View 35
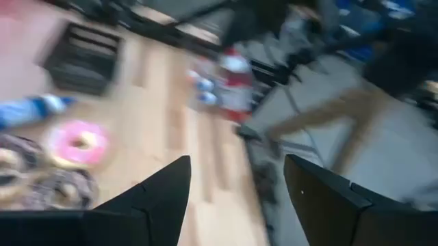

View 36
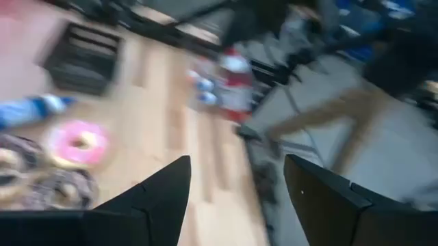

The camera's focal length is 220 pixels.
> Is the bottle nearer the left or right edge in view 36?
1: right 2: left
2
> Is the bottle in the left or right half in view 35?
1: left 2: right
1
